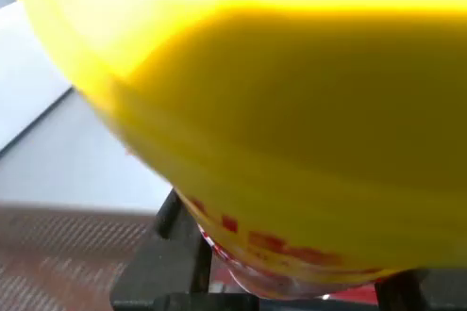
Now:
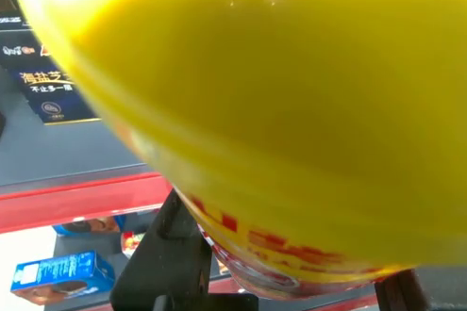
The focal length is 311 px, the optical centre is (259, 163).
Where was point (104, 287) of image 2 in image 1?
hidden
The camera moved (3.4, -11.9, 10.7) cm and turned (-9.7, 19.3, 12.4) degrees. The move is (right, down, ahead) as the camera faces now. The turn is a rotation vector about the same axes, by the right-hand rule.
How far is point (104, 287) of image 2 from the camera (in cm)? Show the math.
Same point in image 1: hidden, so can't triangulate
Depth by eye ≈ 58.6 cm
